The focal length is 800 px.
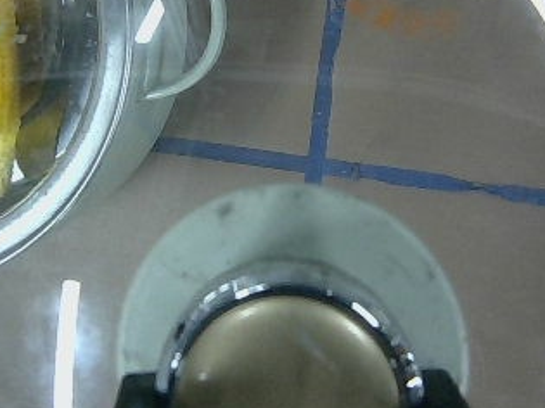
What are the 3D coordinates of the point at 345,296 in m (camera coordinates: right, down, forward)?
(0.013, 0.016, 0.143)

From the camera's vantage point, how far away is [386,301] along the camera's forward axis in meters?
0.16

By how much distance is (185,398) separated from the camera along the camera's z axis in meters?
0.14

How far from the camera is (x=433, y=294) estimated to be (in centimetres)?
16.2

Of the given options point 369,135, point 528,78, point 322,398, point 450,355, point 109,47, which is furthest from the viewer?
point 369,135

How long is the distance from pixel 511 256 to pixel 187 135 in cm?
19.9

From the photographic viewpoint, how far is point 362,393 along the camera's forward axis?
0.14m

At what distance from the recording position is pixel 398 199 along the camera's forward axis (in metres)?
0.47

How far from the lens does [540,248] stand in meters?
0.47

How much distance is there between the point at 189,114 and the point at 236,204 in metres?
0.31

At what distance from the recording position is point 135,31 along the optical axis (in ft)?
1.01

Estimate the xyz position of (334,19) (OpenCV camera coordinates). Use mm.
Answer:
(35, -103, 443)

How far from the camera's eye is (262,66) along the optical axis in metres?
0.45

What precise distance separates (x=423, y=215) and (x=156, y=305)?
12.85 inches

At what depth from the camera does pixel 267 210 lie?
0.16 meters

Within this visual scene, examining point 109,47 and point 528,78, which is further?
point 528,78

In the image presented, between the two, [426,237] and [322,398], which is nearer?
[322,398]

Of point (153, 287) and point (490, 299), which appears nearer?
point (153, 287)

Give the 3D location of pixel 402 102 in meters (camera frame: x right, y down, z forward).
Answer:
(0.073, -0.057, 0.453)

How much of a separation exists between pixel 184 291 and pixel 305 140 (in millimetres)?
310

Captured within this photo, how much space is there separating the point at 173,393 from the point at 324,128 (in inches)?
12.95

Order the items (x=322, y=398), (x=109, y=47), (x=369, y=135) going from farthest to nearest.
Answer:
1. (x=369, y=135)
2. (x=109, y=47)
3. (x=322, y=398)

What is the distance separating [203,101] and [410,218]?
0.452 feet
